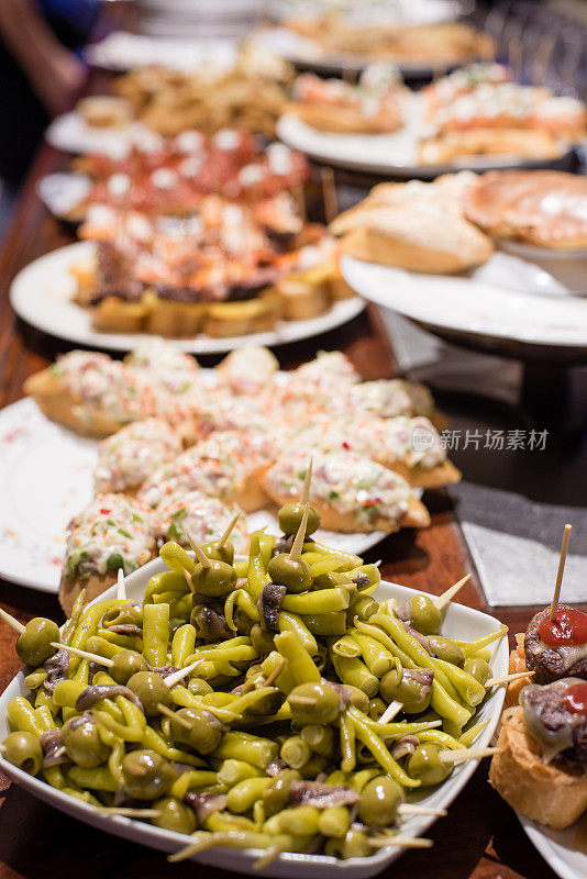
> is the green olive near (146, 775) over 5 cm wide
no
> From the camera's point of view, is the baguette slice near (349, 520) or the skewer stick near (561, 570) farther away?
baguette slice
